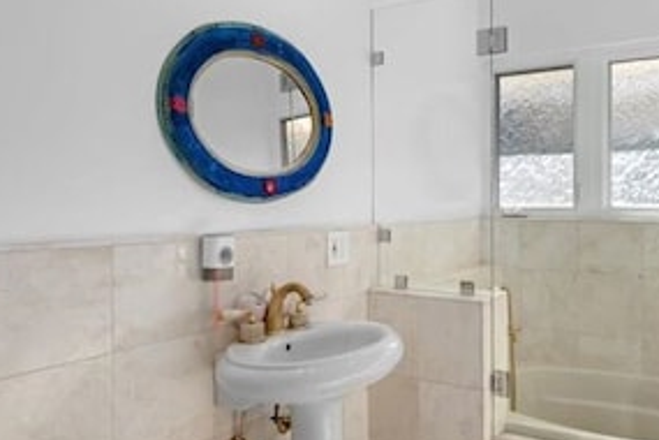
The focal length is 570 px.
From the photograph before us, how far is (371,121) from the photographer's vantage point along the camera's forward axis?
226 cm

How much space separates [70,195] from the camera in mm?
1443

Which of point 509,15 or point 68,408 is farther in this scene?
point 509,15

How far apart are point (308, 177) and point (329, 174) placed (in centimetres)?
14

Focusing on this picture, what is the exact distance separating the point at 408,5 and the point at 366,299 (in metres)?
1.23

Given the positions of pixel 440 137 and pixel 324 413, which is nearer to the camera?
pixel 324 413

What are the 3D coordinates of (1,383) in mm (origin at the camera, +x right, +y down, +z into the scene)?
(-665, 339, 1319)

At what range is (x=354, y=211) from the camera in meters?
2.19

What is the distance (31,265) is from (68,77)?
0.44m

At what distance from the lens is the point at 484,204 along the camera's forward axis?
239 cm

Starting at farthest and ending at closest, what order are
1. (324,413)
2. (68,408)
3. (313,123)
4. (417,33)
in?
(417,33) > (313,123) > (324,413) > (68,408)

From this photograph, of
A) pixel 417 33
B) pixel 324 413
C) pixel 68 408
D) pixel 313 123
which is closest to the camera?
pixel 68 408

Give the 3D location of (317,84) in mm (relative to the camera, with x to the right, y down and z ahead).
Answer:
(-18, -480, 2018)

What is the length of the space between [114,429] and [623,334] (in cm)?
194

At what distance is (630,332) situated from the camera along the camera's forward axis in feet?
7.38

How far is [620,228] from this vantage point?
7.53 feet

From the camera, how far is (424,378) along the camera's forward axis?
2131mm

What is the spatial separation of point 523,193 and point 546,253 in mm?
280

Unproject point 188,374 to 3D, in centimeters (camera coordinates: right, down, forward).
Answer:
(-36, 42, 165)

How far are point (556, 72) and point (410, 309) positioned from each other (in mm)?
1220

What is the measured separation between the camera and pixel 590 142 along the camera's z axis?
2.36 meters

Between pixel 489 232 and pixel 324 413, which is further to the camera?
pixel 489 232

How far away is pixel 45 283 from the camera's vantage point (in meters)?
1.38
